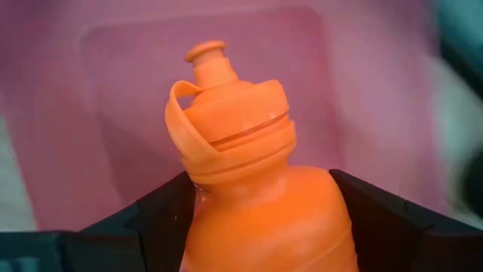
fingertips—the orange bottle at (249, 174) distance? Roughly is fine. About 0.03 metres.
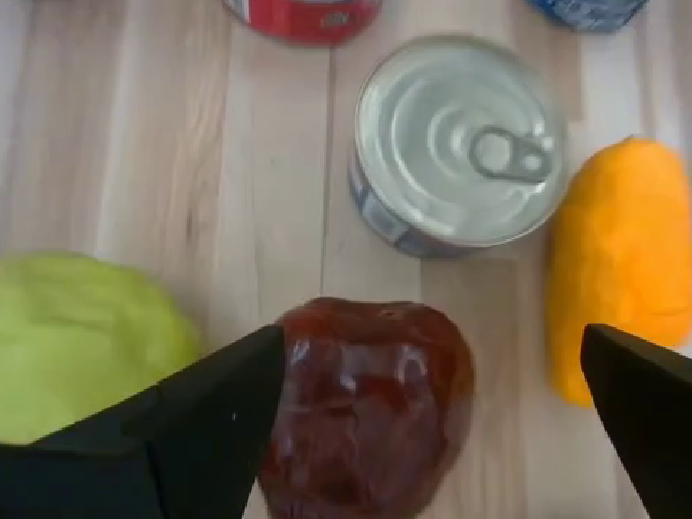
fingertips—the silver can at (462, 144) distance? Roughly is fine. About 0.09 metres.
